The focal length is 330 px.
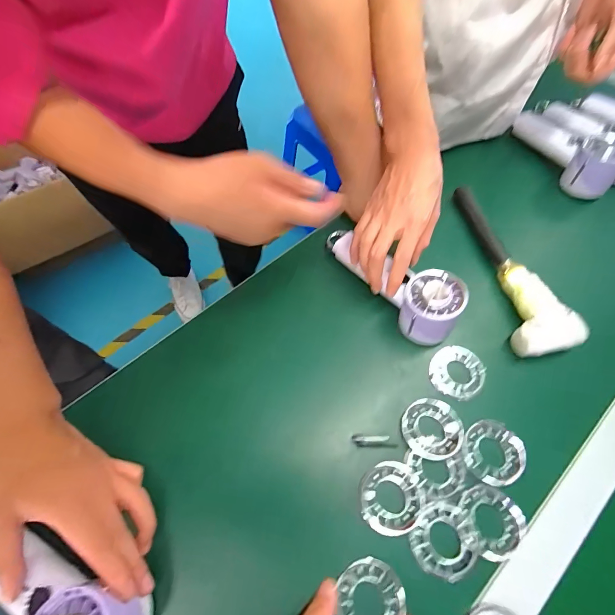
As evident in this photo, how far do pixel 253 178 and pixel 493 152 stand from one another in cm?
47.8

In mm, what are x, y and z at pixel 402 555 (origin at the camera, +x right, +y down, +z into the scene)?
(95, 250, 334)

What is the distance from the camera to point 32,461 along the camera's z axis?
277mm

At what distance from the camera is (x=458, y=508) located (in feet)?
1.04

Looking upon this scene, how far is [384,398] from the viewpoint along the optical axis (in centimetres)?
40.4

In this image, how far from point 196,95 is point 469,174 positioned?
18.29 inches

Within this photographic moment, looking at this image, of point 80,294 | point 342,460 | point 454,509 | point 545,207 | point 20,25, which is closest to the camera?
point 20,25

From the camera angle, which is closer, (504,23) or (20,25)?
(20,25)

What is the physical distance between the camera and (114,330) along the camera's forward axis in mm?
1114

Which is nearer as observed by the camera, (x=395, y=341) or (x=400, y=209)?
(x=400, y=209)

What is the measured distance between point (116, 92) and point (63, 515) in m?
0.44

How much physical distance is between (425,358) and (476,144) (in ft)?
1.34

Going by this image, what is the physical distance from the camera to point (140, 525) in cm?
30.3

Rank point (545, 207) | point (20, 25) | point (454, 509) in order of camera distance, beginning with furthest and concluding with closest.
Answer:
point (545, 207) → point (454, 509) → point (20, 25)

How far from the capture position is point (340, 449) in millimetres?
405

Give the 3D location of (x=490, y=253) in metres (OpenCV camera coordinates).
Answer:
(0.250, -0.074, 0.452)

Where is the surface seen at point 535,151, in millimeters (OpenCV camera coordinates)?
(369, -252, 535)

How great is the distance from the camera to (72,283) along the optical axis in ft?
3.48

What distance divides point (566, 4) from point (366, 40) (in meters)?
0.32

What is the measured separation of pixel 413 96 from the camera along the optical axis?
351mm

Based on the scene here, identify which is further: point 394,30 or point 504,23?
point 504,23

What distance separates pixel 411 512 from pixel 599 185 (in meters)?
0.53

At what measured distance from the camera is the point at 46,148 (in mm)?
312
